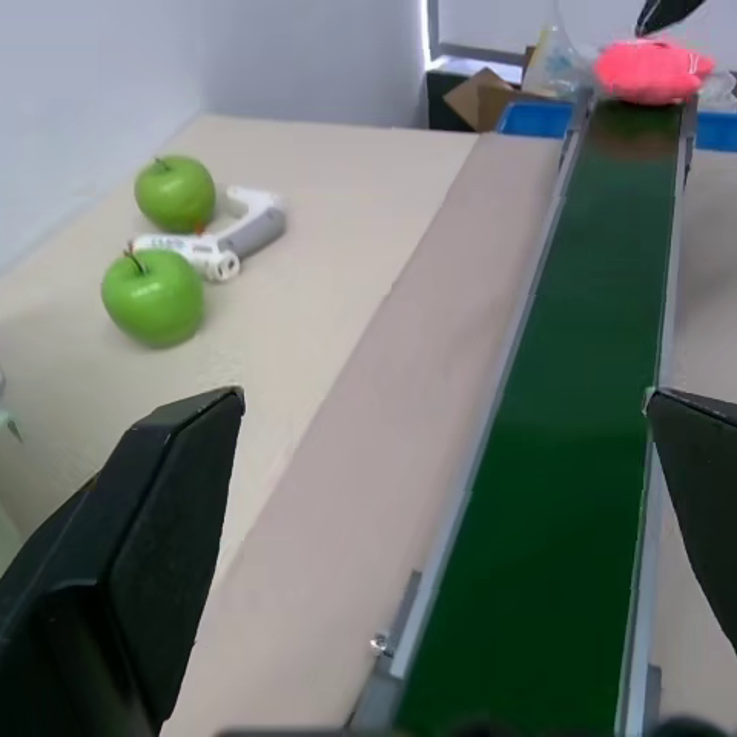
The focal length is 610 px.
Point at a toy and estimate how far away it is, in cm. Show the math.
Pixel: (651, 69)
Opposite edges: (595, 67), (705, 78)
Size in pixels = √((705 - 595)² + (78 - 67)²) = 111 px
Physical size ≈ 9.8 cm
Distance from the camera = focal length · physical size / size in pixels = 610 · 9.8 / 111 = 53.9 cm
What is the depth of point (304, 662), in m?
0.297
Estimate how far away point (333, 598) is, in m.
0.319
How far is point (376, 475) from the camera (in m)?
0.372
